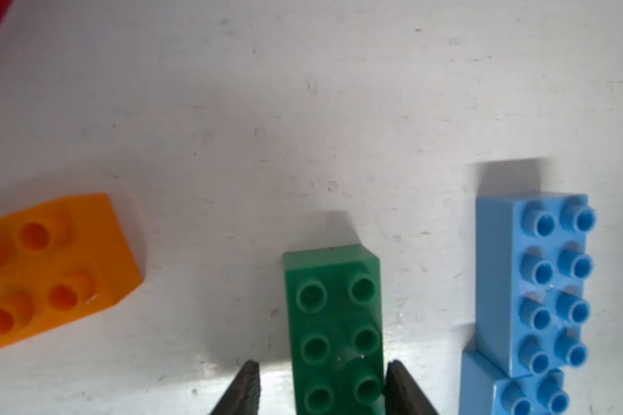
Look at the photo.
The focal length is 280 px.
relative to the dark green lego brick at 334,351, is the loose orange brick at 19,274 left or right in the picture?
left
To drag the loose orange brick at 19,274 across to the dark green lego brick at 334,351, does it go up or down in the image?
down
